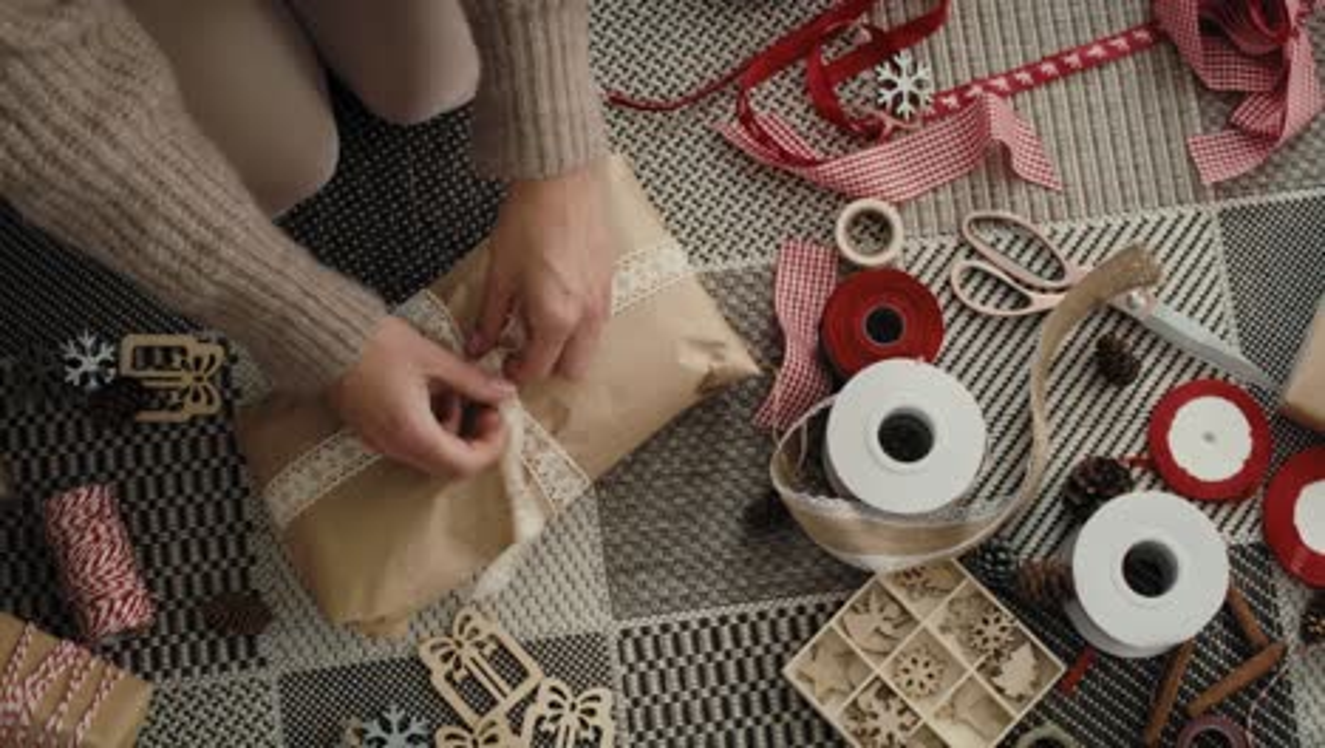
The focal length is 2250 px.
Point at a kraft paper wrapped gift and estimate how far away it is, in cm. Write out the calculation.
Location: (550, 443)
Endpoints: (295, 568), (703, 296)
Apparent size = sqrt((703 - 295)^2 + (568 - 296)^2) = 490 px
Actual size ≈ 28.4 cm
Distance from the camera = focal length * actual size / apparent size = 2250 * 28.4 / 490 = 130.4 cm
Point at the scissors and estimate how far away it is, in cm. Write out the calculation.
Location: (1068, 279)
Endpoints: (964, 236), (1278, 383)
Apparent size = sqrt((1278 - 964)^2 + (383 - 236)^2) = 347 px
Actual size ≈ 21.7 cm
Distance from the camera = focal length * actual size / apparent size = 2250 * 21.7 / 347 = 140.7 cm
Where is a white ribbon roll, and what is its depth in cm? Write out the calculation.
Location: (1148, 573)
Endpoints: (1097, 647), (1196, 508)
Apparent size = sqrt((1196 - 1097)^2 + (647 - 508)^2) = 171 px
Actual size ≈ 10.0 cm
Distance from the camera = focal length * actual size / apparent size = 2250 * 10.0 / 171 = 131.6 cm
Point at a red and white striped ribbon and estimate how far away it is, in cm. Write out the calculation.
Location: (799, 332)
Endpoints: (785, 429), (811, 245)
Apparent size = sqrt((811 - 785)^2 + (429 - 245)^2) = 186 px
Actual size ≈ 11.6 cm
Distance from the camera = focal length * actual size / apparent size = 2250 * 11.6 / 186 = 140.3 cm
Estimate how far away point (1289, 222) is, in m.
1.437
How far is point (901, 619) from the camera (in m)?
1.364
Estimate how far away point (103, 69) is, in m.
1.096
